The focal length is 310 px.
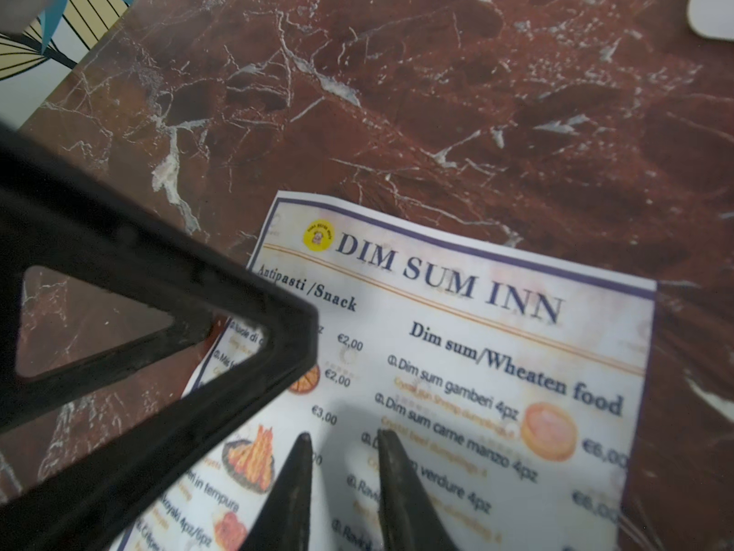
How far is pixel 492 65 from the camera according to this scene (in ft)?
0.461

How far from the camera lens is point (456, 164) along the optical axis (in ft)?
0.423

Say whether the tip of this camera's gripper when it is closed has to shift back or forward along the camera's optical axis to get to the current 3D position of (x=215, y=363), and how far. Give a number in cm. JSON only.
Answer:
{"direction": "forward", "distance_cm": 3.0}

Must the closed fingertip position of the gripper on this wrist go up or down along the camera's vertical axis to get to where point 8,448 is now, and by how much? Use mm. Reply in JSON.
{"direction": "down", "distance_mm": 31}

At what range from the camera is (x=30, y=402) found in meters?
0.091

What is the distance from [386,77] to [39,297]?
23.5 cm

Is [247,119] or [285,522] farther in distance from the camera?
[247,119]

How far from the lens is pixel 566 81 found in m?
0.128

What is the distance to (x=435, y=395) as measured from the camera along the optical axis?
102 millimetres

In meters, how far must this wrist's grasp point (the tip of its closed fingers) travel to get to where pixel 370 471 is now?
0.012

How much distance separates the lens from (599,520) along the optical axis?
0.084m

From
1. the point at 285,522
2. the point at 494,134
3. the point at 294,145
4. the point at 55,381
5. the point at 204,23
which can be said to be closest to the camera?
the point at 285,522

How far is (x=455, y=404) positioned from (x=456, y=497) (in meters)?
0.023

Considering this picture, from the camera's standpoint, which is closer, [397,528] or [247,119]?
[397,528]

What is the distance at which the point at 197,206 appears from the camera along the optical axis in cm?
16.2

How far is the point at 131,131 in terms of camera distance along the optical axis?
0.677 ft

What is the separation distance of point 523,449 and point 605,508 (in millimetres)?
20

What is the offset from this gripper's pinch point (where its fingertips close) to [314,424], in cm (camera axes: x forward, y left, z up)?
(1.3, 1.2, 0.0)

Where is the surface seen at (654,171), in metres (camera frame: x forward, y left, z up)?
(0.109, -0.094, 0.032)

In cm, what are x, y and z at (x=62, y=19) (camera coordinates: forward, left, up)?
(29.5, 31.8, 24.9)

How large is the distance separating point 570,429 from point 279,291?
88 mm

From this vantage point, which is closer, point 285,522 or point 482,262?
point 285,522

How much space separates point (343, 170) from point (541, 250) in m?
0.087

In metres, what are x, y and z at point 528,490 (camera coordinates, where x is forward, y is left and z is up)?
(0.089, -0.044, -0.055)

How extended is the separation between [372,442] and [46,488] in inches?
3.16

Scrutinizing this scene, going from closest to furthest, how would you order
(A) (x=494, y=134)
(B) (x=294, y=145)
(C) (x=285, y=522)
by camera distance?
(C) (x=285, y=522) → (A) (x=494, y=134) → (B) (x=294, y=145)

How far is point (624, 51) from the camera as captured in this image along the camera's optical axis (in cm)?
12.6
